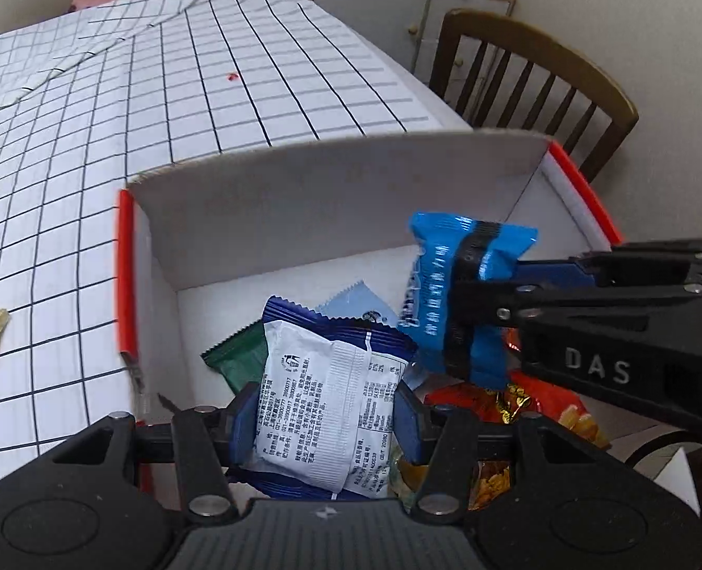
Query: depth from camera for the surface at [168, 270]
Tell me briefly.
Result: Looks like 240 millimetres.
Query: Tell me the distance from the viewpoint to the surface at [180, 53]. Answer in a sentence.
Result: Its depth is about 454 millimetres.
Query: How far is the surface at [470, 302] from me, looking through this camera? Answer in a sentence.
Result: I'd estimate 157 millimetres.
Query: Do you think the surface at [479, 125] or the surface at [604, 137] is closer to the camera? Tell me briefly.
Result: Should be the surface at [604, 137].
Query: how far away is the surface at [275, 200] from the camera in this shot
Tell me briefly.
Result: Roughly 226 millimetres from the viewpoint.
Query: Estimate the distance from the camera to the surface at [344, 131]. Tell me briefly.
Result: 381 millimetres from the camera.
